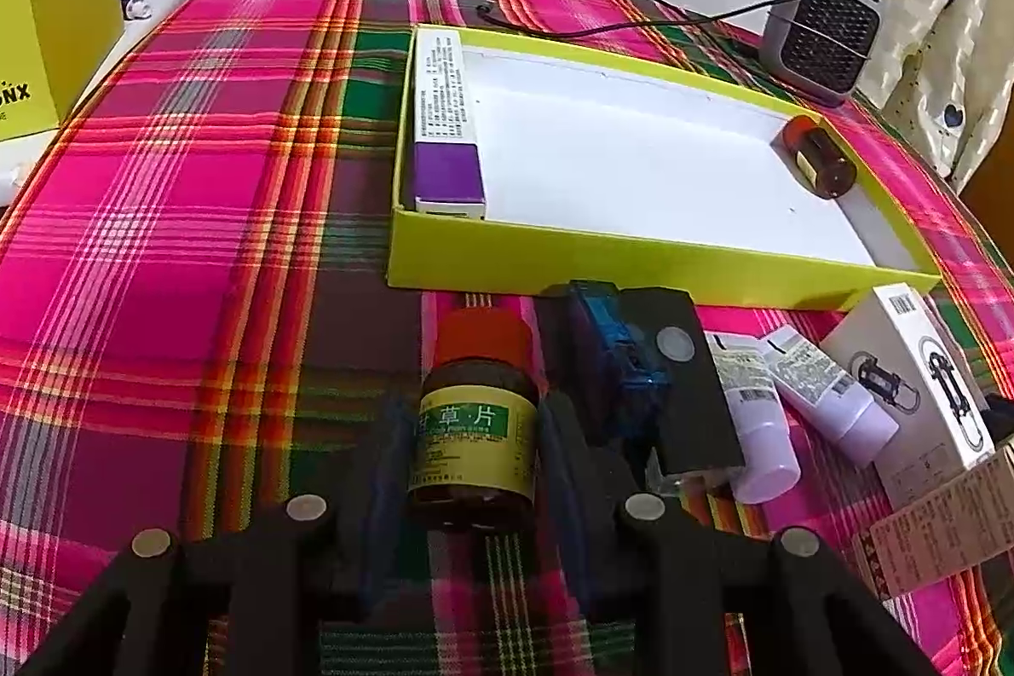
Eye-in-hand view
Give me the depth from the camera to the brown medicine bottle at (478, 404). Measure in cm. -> 10.6 cm
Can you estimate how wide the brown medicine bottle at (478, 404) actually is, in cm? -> 2.5 cm
